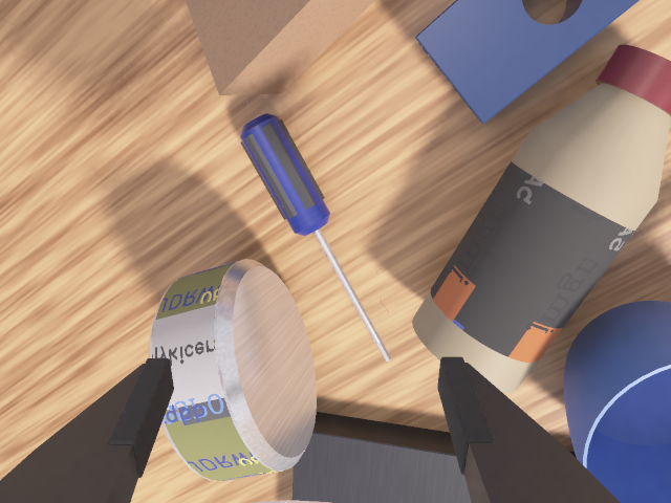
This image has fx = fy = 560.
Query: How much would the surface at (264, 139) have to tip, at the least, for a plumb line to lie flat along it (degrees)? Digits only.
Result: 83
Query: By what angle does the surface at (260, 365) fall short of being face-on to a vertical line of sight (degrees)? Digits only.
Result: 90
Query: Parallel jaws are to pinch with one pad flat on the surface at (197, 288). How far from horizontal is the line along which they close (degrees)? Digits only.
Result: 20
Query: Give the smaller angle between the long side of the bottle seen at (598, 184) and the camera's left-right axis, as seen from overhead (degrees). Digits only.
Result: 63
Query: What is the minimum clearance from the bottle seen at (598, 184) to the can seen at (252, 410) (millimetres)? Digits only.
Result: 53
